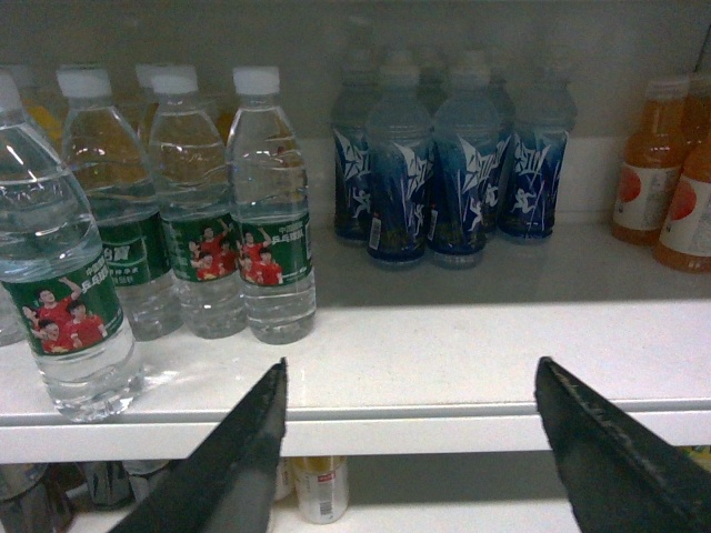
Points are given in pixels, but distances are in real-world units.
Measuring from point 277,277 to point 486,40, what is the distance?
0.377 metres

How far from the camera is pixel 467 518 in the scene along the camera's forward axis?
0.557 m

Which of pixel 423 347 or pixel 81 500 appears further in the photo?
pixel 81 500

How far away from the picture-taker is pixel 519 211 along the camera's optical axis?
1.797 ft

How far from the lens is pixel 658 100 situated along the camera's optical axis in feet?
1.605

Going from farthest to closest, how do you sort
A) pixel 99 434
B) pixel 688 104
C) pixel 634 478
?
1. pixel 688 104
2. pixel 99 434
3. pixel 634 478

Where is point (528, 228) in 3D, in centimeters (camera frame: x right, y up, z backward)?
(20.4, 6.0, -55.2)

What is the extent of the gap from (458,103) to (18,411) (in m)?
0.458

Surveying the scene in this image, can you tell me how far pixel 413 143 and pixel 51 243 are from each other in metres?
0.320

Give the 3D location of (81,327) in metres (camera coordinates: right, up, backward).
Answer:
(-0.178, -0.032, -0.279)

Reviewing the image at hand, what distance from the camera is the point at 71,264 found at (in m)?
0.266

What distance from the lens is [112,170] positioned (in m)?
0.328

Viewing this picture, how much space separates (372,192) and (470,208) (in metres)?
0.107

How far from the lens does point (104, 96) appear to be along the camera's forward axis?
12.44 inches

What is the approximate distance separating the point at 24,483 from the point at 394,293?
44.7 centimetres

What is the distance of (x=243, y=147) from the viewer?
320mm

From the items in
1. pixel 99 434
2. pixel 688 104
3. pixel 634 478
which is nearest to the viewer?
pixel 634 478

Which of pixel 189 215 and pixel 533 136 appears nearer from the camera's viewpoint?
pixel 189 215

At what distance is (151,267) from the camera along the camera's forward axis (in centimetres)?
36.8

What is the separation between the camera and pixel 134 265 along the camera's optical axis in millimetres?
358

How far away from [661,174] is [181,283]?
529mm

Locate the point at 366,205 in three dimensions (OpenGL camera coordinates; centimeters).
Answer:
(0.2, 8.5, -53.3)
